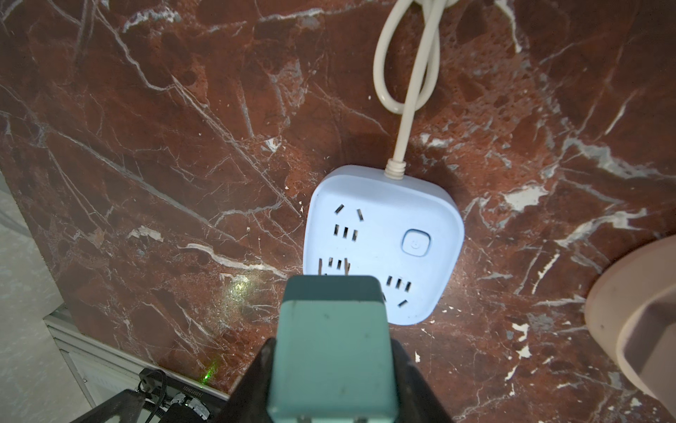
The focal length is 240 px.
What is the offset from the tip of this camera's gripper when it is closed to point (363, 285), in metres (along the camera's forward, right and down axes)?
(0.003, 0.015, -0.023)

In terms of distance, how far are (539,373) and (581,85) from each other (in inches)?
7.93

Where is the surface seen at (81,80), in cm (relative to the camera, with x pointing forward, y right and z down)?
(21.0, -21.9, -11.0)

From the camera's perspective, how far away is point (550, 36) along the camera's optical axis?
12.0cm

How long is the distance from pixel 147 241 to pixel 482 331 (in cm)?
34.3

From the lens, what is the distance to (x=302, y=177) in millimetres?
186

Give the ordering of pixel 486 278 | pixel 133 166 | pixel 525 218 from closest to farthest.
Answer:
pixel 525 218 → pixel 486 278 → pixel 133 166

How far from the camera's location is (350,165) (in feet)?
0.54

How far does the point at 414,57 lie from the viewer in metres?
0.14

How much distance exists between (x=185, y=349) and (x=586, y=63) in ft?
1.53

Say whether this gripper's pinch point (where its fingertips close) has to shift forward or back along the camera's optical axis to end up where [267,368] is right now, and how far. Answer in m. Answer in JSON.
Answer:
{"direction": "back", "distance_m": 0.018}

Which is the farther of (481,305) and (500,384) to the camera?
(500,384)

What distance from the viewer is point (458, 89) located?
13.8 centimetres

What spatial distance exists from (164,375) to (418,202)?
454mm

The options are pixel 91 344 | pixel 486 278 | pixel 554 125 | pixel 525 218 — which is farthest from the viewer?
pixel 91 344

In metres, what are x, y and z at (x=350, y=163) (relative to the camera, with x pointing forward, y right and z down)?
(0.172, 0.015, -0.033)

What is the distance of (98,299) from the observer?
1.143 ft

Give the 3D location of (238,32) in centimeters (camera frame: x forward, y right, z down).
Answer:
(16.0, -6.1, -11.3)

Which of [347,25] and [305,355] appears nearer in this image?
[305,355]

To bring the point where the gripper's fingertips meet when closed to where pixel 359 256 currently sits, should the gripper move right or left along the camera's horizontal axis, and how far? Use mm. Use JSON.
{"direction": "right", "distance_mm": 21}

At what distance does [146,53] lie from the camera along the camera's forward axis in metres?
0.18

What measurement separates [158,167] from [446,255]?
0.25 m

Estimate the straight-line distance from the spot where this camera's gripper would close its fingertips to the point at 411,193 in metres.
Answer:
0.09

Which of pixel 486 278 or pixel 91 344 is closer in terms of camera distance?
pixel 486 278

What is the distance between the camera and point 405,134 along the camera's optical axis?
0.14 m

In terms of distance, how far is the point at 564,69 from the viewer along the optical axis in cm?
12.3

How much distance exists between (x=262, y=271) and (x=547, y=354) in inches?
9.69
